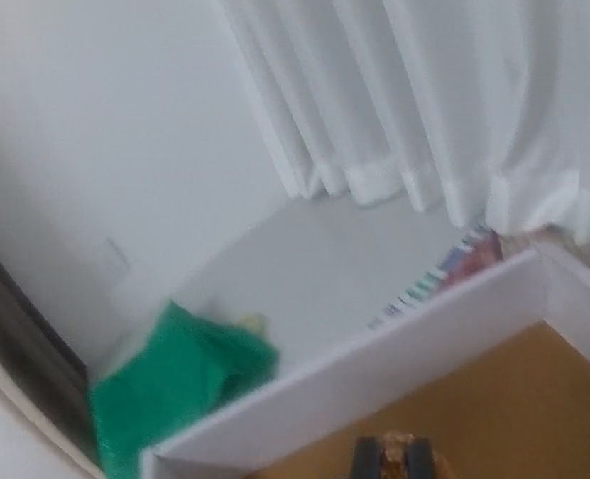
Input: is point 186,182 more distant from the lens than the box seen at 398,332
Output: Yep.
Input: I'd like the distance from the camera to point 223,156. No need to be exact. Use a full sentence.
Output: As far as I can tell, point 223,156 is 0.98m from the camera.
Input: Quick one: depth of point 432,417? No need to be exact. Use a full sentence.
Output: The scene depth at point 432,417 is 0.38m.
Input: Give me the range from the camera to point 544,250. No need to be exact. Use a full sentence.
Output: The estimated depth of point 544,250 from the camera is 0.38m.
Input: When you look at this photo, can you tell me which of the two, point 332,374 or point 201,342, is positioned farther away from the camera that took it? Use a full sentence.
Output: Ranking point 332,374 and point 201,342 by depth, the farther comes out as point 201,342.
